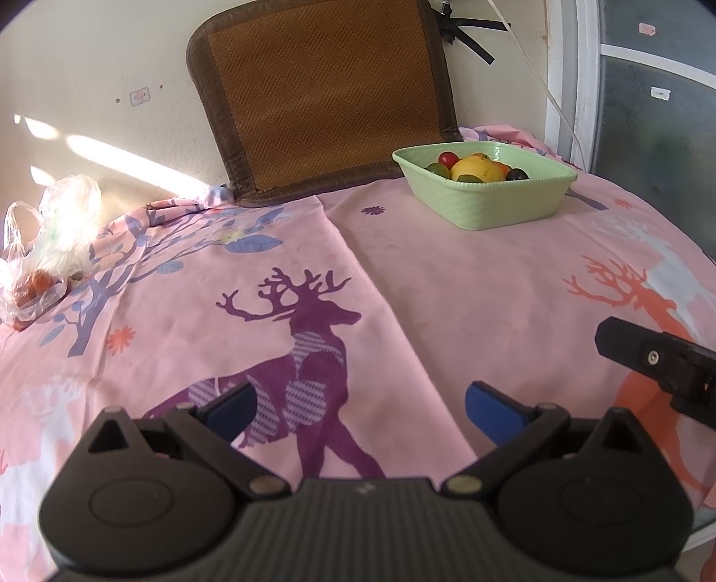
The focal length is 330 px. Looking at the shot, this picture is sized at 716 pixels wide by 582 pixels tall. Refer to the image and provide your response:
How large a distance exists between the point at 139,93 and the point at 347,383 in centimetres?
52.3

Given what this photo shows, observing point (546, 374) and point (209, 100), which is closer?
point (546, 374)

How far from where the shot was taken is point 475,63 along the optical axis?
18.16 inches

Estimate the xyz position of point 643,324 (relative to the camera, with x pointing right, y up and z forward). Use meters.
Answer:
(0.218, -0.013, 0.194)

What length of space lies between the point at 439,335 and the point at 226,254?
234 millimetres

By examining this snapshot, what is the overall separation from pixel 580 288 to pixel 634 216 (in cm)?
23.0

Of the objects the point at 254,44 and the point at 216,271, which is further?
the point at 254,44

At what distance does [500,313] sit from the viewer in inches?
8.58

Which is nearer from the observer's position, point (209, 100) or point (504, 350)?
point (504, 350)

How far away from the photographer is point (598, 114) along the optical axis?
1.446 feet

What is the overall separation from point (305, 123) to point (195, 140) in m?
0.177

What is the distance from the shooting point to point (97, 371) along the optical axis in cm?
20.6

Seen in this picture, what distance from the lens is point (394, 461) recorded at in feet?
0.496

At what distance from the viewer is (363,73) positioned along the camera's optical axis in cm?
42.0

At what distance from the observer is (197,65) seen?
13.48 inches

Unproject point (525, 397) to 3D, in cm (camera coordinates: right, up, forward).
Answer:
(9.1, -5.1, 17.0)

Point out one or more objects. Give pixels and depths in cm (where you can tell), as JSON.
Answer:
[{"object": "large yellow fruit", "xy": [477, 170], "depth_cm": 29.2}, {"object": "purple deer", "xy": [313, 358], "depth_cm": 20.1}, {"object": "pink deer-print cloth", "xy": [448, 287], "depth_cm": 24.3}, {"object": "pale green basket", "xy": [488, 202], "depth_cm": 27.5}, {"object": "brown woven mat", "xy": [322, 90], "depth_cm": 42.3}, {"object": "clear plastic bag", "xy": [49, 251]}]

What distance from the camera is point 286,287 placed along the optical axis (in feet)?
0.860
